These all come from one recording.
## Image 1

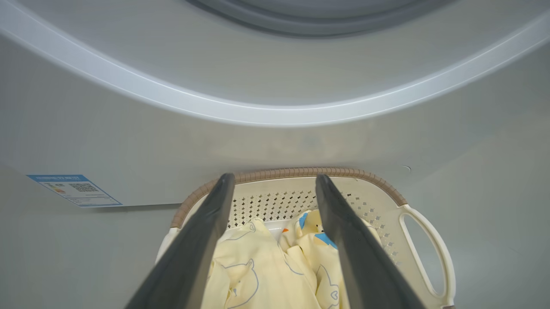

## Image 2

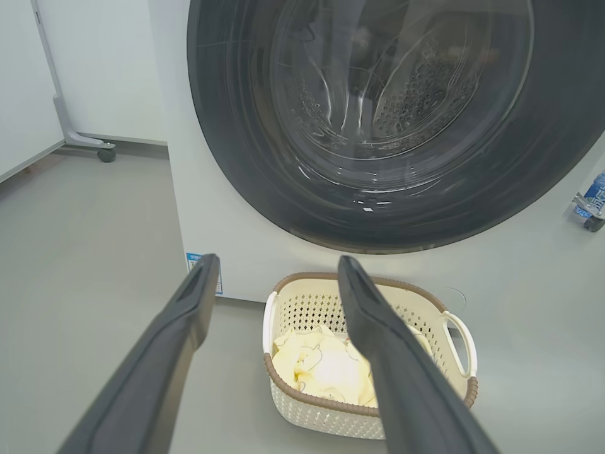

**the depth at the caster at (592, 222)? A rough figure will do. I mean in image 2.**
I'd say 1045 millimeters.

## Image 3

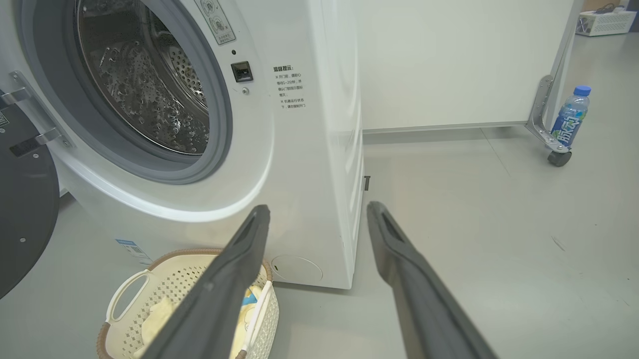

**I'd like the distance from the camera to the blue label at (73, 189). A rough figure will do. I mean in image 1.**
Maybe 280 millimeters.

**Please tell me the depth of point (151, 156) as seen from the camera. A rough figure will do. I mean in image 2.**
It's about 1146 millimeters away.

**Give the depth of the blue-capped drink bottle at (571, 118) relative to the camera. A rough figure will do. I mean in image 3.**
Maybe 734 millimeters.

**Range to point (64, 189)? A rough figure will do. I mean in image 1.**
278 millimeters or so.

